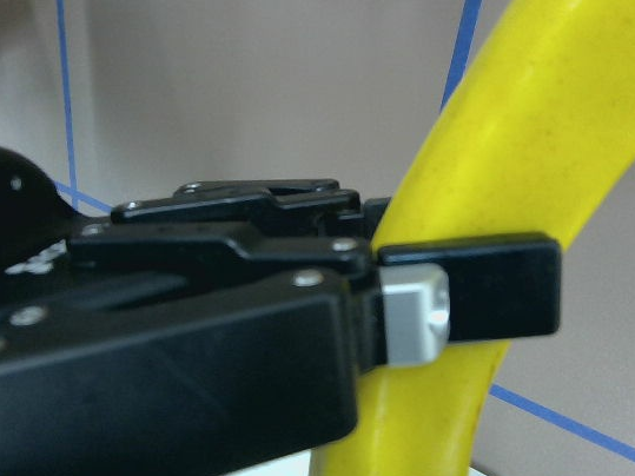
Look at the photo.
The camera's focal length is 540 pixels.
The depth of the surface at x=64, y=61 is 54.3 centimetres.
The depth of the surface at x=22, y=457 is 8.1 centimetres.
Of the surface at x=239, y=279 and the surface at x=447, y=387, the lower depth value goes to the surface at x=239, y=279.
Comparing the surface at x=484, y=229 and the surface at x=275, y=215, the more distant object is the surface at x=275, y=215.
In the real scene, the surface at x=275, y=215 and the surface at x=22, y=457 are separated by 7.4 centimetres, point to point.
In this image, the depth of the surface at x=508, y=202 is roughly 11.2 centimetres.
